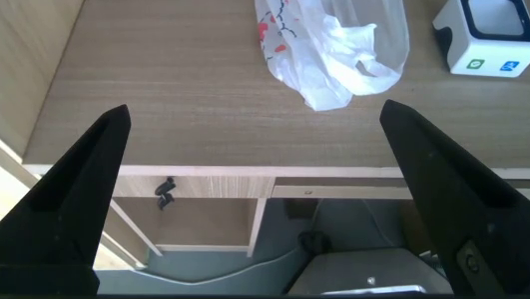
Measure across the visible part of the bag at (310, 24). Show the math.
Real size ≈ 20.8 cm
Edges: (258, 31), (403, 12)
Size in pixels = √((403 − 258)² + (31 − 12)²) = 146 px
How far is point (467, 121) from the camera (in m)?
0.428
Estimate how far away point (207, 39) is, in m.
0.503
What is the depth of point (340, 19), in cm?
51.7
